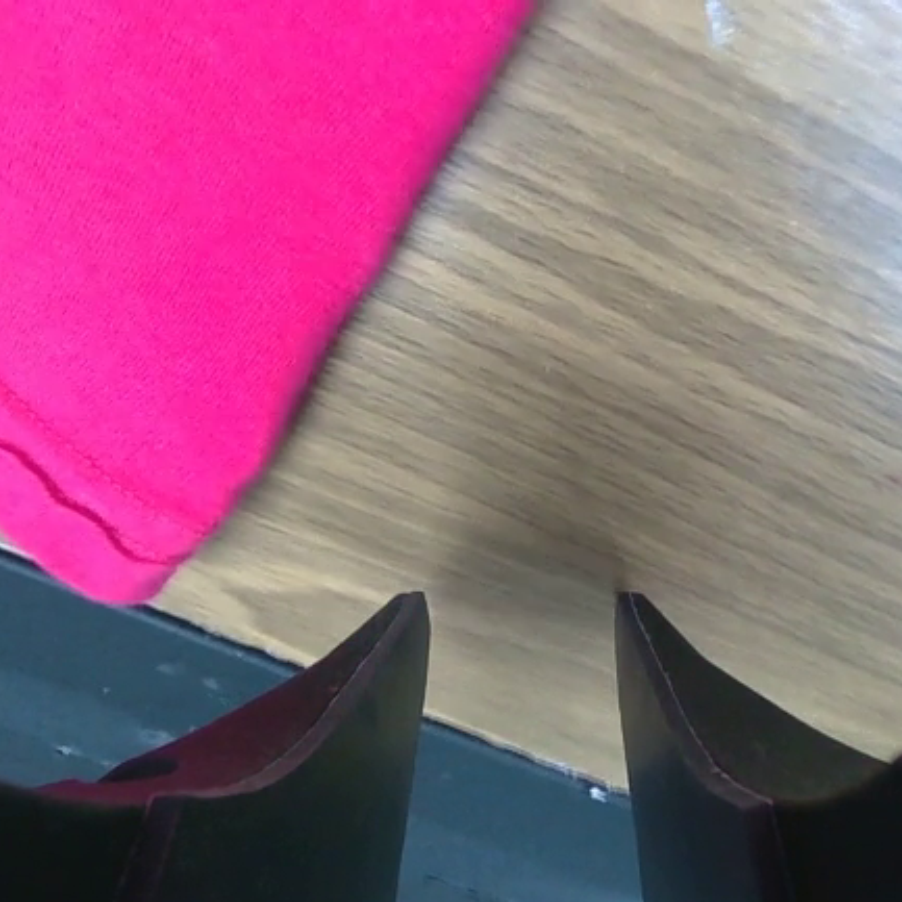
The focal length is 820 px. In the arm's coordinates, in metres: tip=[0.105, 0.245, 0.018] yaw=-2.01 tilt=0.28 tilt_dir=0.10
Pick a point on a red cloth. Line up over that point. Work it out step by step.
Red cloth: pixel (144, 198)
Going straight down, the gripper lands at: (525, 584)
Offset right in the picture ~ -0.050 m
Offset up in the picture ~ 0.073 m
Picture right, in the arm's axes = (cos(yaw), sin(yaw)) = (cos(-2.01), sin(-2.01)) = (-0.425, -0.905)
Picture up, in the arm's axes = (-sin(yaw), cos(yaw)) = (0.905, -0.425)
Move = offset right * picture right + offset up * picture up = -0.050 * (-0.425, -0.905) + 0.073 * (0.905, -0.425) = (0.087, 0.014) m
Goal = tip + move = (0.105, 0.245) + (0.087, 0.014) = (0.192, 0.259) m
Length of the move = sqrt(0.087**2 + 0.014**2) = 0.088 m
Lined up to begin with (within 0.02 m)? 0.088 >= 0.02, so no
